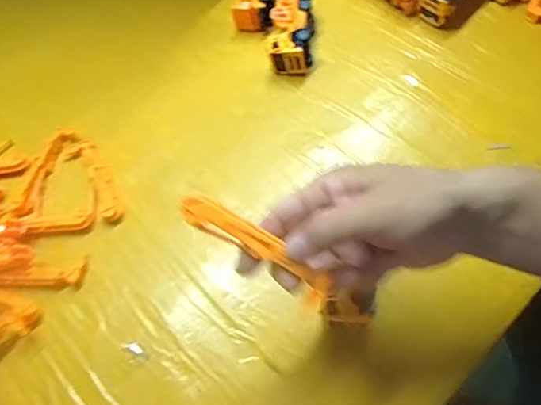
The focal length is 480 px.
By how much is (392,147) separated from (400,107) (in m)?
0.050

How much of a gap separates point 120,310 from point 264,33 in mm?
339

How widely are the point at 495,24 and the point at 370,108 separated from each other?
0.192 meters

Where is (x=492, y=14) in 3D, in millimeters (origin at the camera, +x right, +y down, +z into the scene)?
(259, -220, 535)

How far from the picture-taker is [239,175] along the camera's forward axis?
47.0 cm

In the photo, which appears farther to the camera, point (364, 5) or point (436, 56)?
point (364, 5)

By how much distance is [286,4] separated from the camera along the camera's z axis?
532 mm

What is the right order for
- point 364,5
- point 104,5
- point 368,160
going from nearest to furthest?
point 368,160, point 364,5, point 104,5

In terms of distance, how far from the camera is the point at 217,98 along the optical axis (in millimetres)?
520

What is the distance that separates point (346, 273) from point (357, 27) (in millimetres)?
371

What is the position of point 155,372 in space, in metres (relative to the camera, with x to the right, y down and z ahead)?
(-0.093, 0.138, 0.397)

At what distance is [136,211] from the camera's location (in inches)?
18.33

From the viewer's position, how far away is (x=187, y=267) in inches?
17.10

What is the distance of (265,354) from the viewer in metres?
0.393

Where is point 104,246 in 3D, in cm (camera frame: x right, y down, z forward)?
(-15.1, 4.0, 45.2)

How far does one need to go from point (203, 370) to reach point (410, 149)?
10.88 inches

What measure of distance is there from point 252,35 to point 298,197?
0.322m

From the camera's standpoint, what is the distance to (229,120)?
50.5 cm

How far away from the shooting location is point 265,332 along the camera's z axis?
40.1 cm

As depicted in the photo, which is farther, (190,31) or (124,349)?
(190,31)

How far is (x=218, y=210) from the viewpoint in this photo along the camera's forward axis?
282 millimetres

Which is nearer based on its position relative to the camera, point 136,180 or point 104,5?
point 136,180

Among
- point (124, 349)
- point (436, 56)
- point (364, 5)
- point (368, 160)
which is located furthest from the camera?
point (364, 5)
